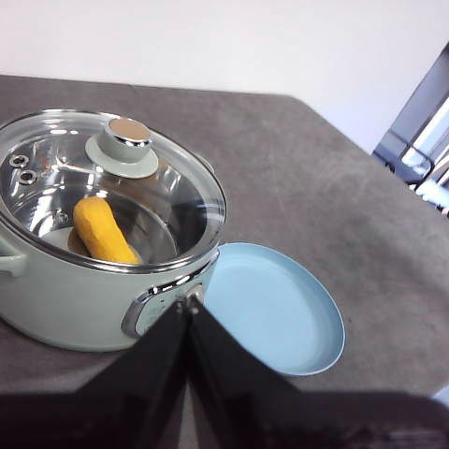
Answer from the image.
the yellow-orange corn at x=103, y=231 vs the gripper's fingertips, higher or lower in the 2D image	higher
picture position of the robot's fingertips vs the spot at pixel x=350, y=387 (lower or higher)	higher
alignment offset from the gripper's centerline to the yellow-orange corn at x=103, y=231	0.086 metres left, then 0.089 metres down
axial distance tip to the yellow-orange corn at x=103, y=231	0.295 metres
